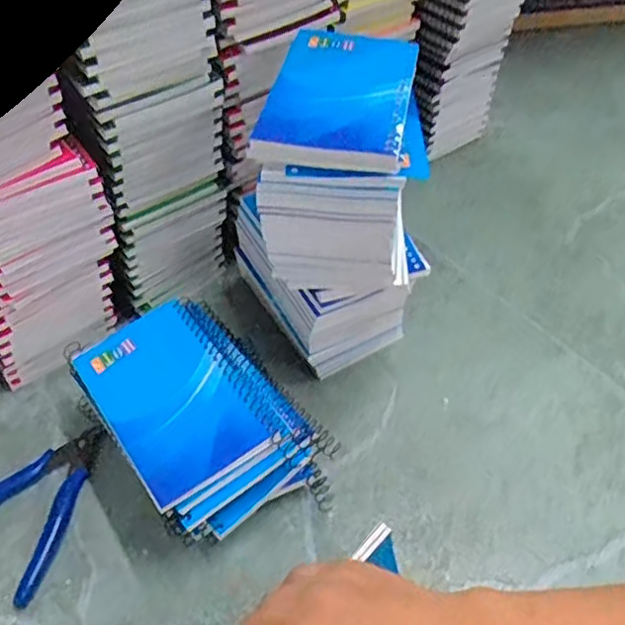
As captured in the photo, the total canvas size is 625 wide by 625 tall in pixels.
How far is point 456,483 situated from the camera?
44.9 cm

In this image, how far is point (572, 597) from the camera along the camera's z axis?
29.8 cm

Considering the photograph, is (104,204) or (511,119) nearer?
(104,204)

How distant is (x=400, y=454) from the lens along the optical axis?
1.532 ft

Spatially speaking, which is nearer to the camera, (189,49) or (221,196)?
(189,49)

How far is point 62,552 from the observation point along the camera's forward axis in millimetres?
426

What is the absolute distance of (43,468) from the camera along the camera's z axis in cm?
46.6

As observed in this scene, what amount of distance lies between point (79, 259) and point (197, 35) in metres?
0.174

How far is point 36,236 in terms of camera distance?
429 millimetres

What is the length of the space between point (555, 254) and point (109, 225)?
0.380m

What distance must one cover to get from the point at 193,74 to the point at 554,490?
0.370 metres

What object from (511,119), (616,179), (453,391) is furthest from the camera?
(511,119)

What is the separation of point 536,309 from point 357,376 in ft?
0.552

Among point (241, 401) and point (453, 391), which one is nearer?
point (241, 401)

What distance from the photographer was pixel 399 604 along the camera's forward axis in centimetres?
29.1

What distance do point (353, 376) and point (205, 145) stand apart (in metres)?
0.206

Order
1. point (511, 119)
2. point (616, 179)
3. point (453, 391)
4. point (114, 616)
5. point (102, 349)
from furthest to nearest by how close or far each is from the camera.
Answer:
1. point (511, 119)
2. point (616, 179)
3. point (453, 391)
4. point (102, 349)
5. point (114, 616)

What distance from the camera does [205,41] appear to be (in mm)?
426

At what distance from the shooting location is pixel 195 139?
478 mm

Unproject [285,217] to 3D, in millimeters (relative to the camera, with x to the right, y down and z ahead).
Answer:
(-16, -56, 389)

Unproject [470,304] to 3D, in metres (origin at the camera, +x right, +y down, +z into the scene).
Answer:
(0.134, -0.007, 0.560)

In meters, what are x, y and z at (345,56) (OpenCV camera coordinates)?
(0.021, -0.162, 0.417)

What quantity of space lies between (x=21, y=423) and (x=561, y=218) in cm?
49.7
